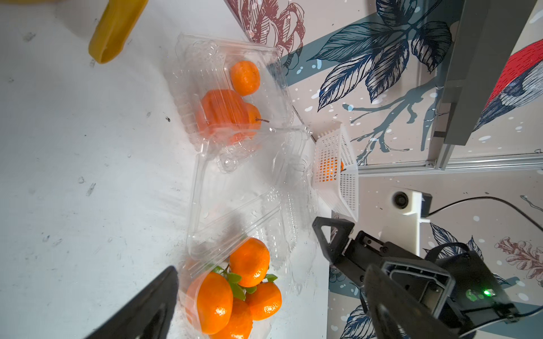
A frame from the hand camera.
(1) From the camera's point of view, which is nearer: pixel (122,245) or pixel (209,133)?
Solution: pixel (122,245)
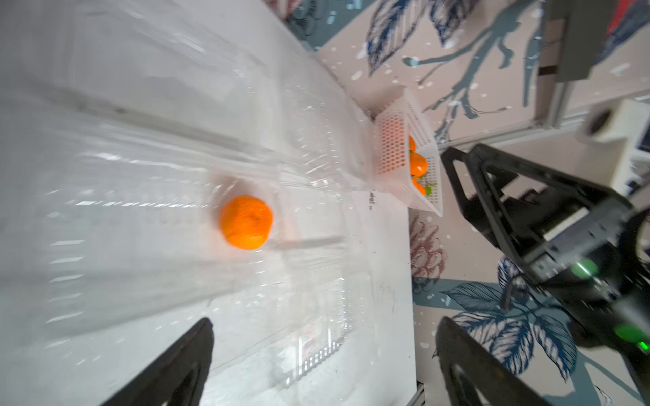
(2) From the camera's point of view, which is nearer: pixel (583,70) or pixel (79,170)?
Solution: pixel (79,170)
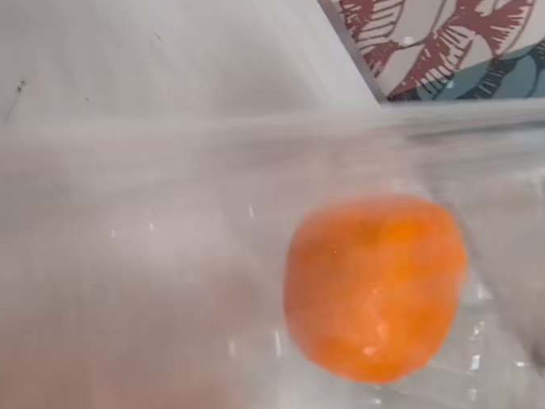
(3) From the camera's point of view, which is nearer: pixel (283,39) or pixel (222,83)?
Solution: pixel (222,83)
